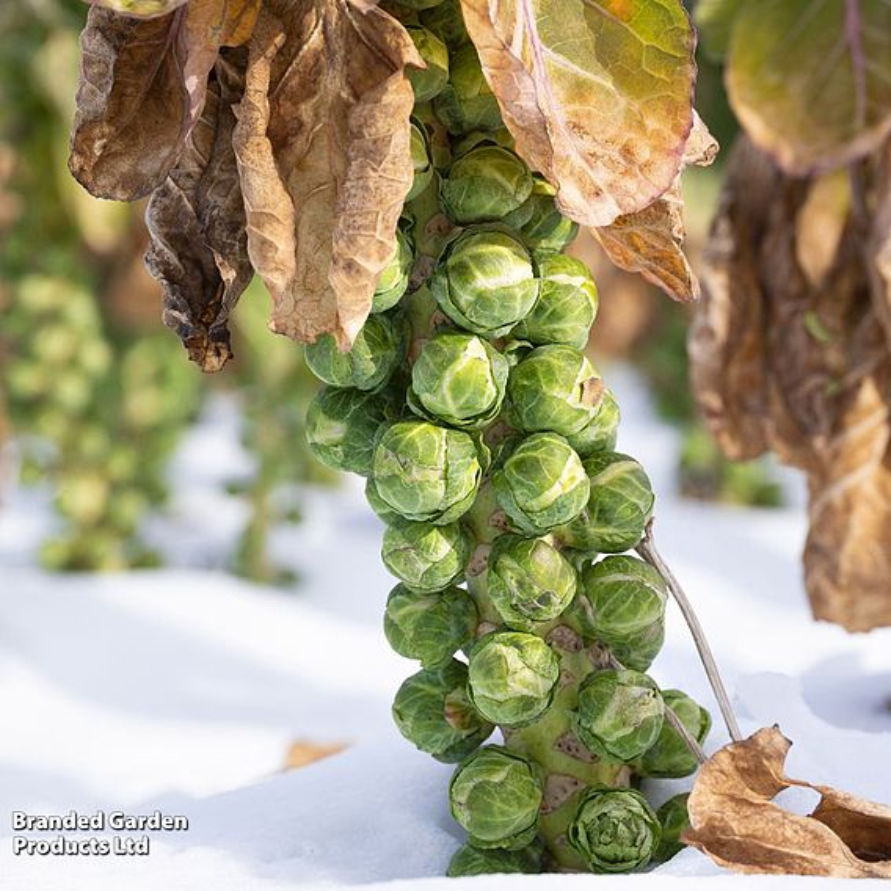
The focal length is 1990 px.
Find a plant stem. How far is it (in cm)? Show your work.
Pixel: (694, 629)
Endpoints: (647, 526), (741, 738)
Size in the image = √((741 − 647)² + (738 − 526)²) = 232 px
Actual size ≈ 8.1 cm
Distance from the camera = focal length × actual size ÷ size in the image = 1990 × 8.1 ÷ 232 = 69.5 cm
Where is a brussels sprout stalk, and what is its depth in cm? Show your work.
Pixel: (509, 502)
Endpoints: (414, 0), (571, 866)
Size in the image = √((571 − 414)² + (866 − 0)²) = 880 px
Actual size ≈ 29.6 cm
Distance from the camera = focal length × actual size ÷ size in the image = 1990 × 29.6 ÷ 880 = 66.9 cm
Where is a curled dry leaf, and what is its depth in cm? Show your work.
Pixel: (203, 225)
Endpoints: (193, 360), (225, 52)
Size in the image = √((225 − 193)² + (360 − 52)²) = 310 px
Actual size ≈ 10.6 cm
Distance from the camera = focal length × actual size ÷ size in the image = 1990 × 10.6 ÷ 310 = 68.0 cm
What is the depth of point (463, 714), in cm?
70.4
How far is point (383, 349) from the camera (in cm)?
66.1
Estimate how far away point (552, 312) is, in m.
0.67
